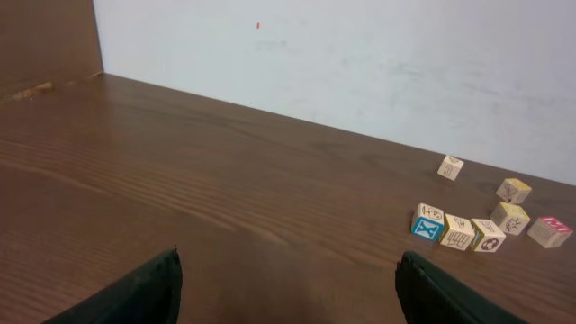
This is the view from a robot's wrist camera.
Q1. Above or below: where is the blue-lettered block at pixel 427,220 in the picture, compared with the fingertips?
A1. Above.

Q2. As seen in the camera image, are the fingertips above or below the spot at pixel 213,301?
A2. Above.

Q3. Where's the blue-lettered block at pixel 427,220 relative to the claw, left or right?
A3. Right.

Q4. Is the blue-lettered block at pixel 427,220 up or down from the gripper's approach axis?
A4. Down.

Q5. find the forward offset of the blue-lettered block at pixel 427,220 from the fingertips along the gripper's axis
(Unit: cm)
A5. 22.0 cm.

